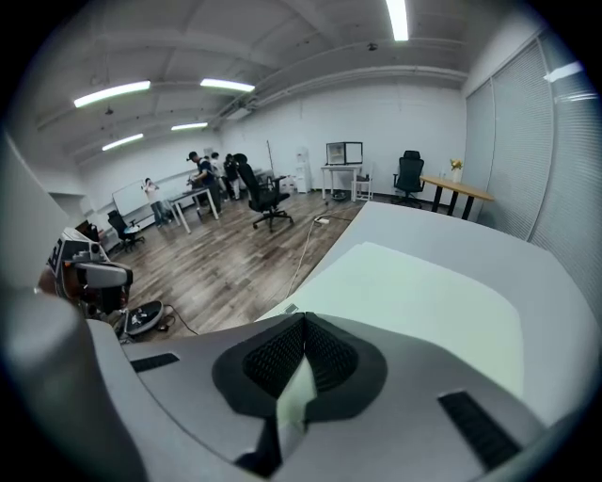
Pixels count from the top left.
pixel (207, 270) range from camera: 1.42 meters.
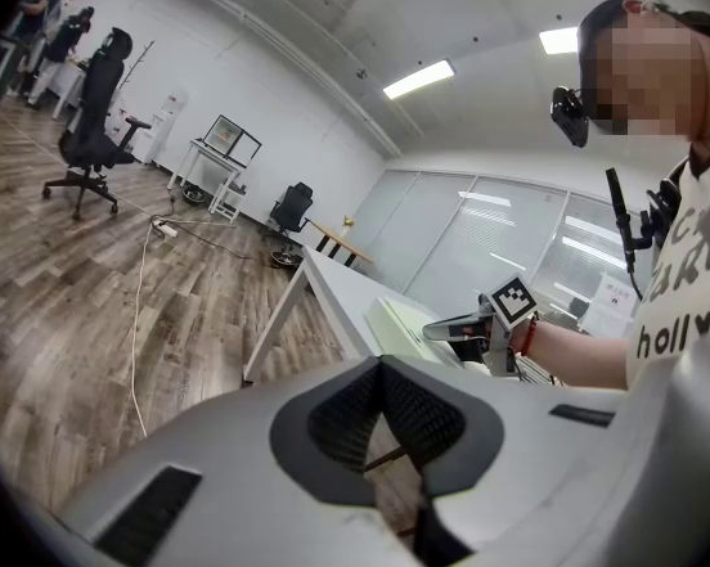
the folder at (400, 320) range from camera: 0.37 meters.
